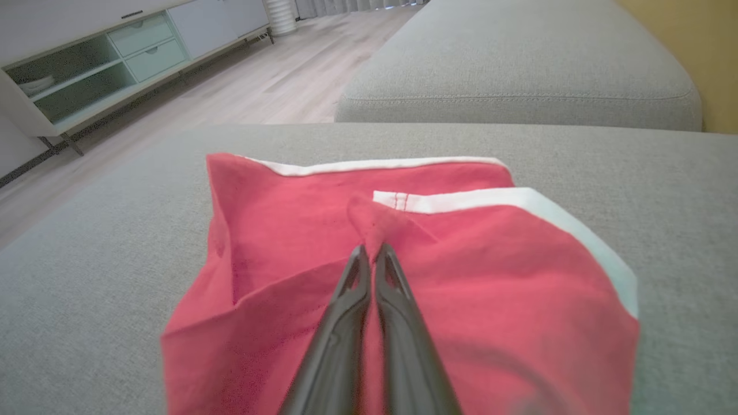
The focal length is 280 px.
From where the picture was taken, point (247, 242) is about 14 cm away.
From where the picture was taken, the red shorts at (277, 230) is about 14 cm away.
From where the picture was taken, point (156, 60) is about 178 cm away.
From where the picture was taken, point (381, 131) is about 31 cm away.
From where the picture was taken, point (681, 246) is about 14 cm away.
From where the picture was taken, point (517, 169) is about 21 cm away.
